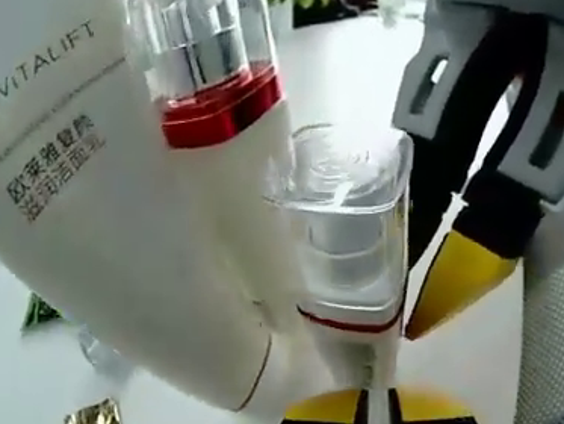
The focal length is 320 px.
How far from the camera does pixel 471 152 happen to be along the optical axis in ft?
0.349

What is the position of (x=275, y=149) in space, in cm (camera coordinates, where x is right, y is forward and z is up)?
(-0.2, 9.7, 1.9)

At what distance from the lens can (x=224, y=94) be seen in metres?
0.083

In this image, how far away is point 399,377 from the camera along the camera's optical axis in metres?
0.132

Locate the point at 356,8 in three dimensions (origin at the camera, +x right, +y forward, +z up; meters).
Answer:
(0.206, 0.944, 0.722)

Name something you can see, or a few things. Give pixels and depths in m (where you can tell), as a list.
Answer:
- white Revitalift tube [77, 197]
- small clear-capped pump bottle [347, 250]
- red collar [216, 112]: 0.081 m

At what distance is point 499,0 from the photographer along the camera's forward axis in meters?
0.071

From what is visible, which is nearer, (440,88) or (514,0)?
(514,0)

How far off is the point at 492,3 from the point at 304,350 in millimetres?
177

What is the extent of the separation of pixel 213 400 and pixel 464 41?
0.159 m

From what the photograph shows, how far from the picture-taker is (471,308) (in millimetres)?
146

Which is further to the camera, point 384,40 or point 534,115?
point 384,40

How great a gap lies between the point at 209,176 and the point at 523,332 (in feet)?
0.569

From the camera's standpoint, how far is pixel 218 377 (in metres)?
0.098

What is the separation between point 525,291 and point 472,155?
10.7 cm

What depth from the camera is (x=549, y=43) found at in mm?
62

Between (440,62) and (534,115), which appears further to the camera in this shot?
(440,62)

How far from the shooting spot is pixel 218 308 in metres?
0.095
